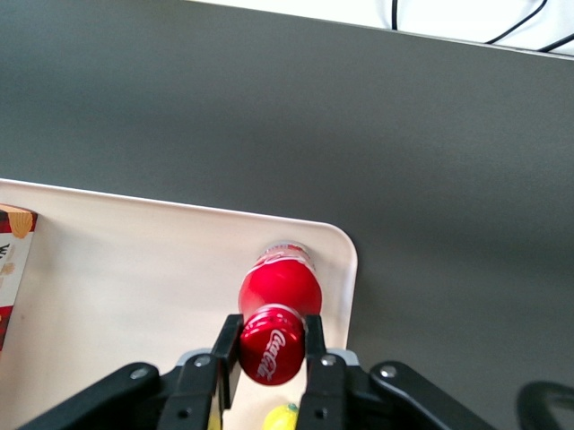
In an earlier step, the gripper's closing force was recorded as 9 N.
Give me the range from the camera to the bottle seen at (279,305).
approximately 148 mm

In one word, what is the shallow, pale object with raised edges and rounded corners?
Tray

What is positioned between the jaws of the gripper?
A red Coca-Cola bottle

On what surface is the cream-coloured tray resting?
The cream-coloured tray is resting on a dark grey surface.

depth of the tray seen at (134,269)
approximately 328 mm

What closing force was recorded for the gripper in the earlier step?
The recorded closing force was 9 N.

